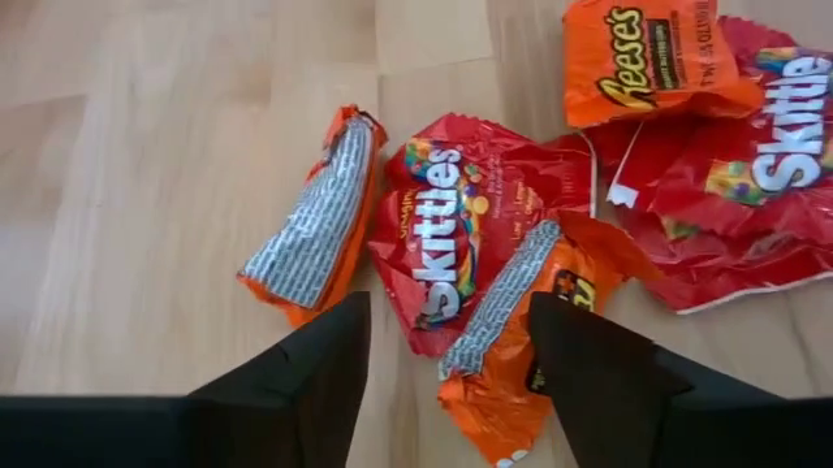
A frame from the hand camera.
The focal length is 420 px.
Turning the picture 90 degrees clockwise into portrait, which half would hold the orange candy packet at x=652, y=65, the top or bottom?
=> bottom
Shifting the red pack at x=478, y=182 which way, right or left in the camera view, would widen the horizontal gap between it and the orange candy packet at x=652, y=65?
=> left
